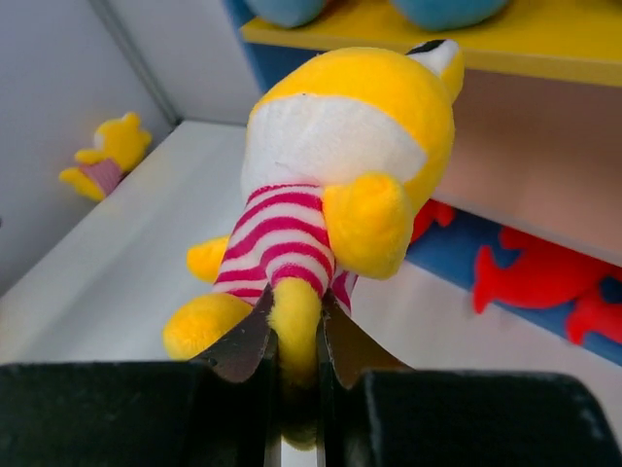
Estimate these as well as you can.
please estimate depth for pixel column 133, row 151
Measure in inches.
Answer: 31.6 in or so.
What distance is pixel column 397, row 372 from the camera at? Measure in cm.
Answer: 3.4 cm, roughly.
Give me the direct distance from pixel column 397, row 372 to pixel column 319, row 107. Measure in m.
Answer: 0.118 m
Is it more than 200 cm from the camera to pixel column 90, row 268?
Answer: nope
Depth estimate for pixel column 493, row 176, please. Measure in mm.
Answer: I'd say 328 mm.
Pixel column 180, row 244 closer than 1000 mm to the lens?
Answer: yep
